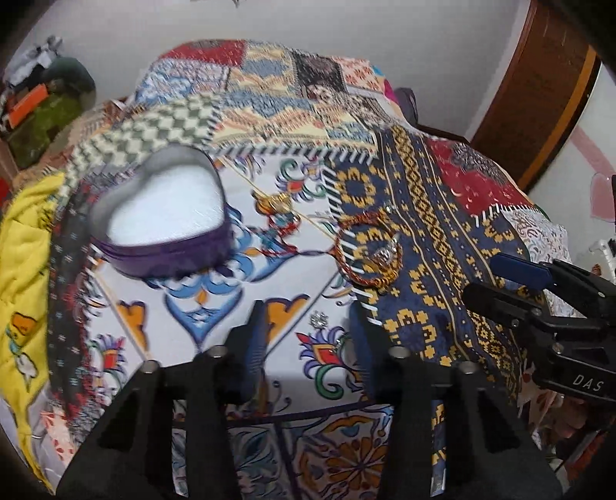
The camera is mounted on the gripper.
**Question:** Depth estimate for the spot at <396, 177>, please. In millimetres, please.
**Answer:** 227

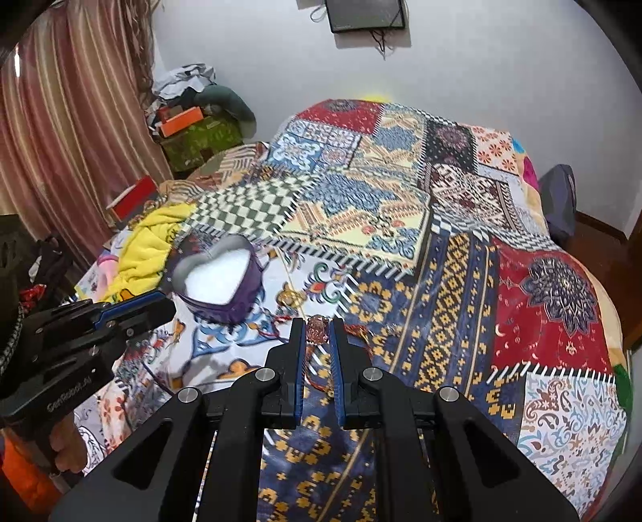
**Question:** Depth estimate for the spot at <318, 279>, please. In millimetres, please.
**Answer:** 264

